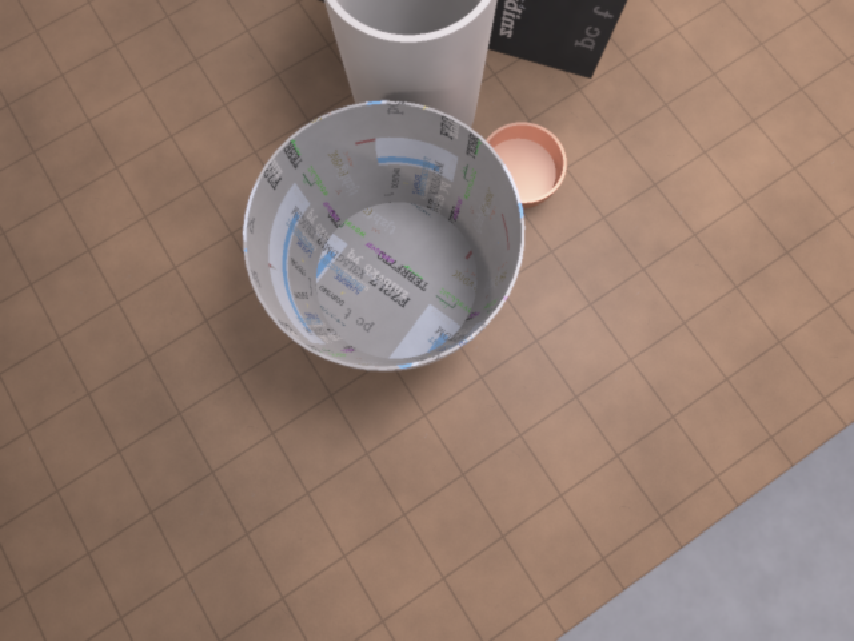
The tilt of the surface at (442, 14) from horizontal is 88 deg.
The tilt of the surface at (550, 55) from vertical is 0 deg.
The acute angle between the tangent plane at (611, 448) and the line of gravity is 90 deg.
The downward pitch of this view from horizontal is 79 deg.
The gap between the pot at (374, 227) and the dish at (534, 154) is 25 millimeters.
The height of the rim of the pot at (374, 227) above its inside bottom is 99 millimeters.
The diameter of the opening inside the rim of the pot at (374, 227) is 146 millimeters.
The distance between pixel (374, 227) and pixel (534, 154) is 130 millimeters.
